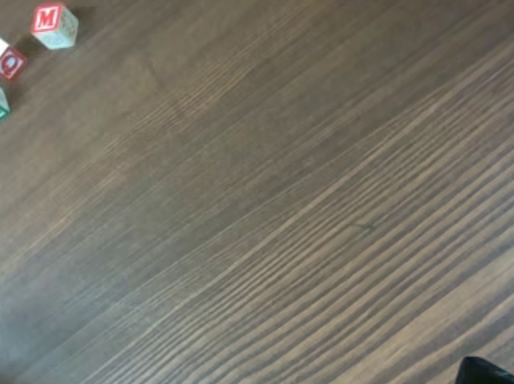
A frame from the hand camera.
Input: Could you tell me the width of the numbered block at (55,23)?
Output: 1.6 inches
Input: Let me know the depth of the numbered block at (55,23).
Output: 19.0 inches
